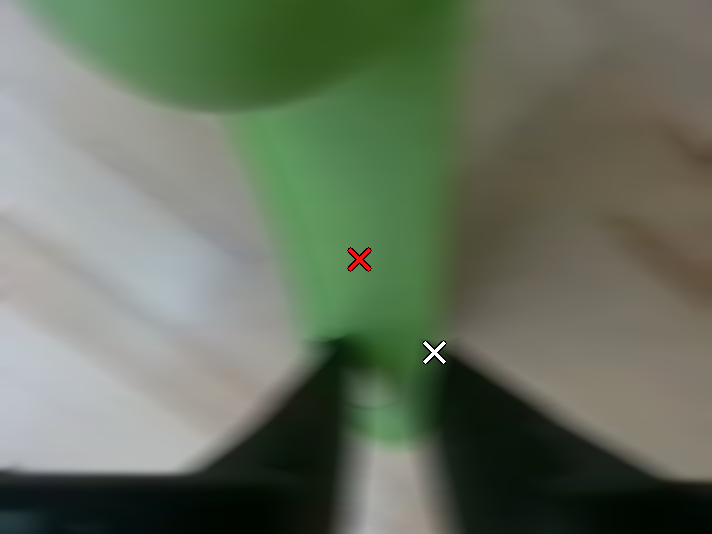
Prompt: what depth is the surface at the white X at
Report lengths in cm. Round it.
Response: 10 centimeters

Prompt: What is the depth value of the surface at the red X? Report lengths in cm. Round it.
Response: 9 centimeters

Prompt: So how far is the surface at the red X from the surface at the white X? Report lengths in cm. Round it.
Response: 2 centimeters

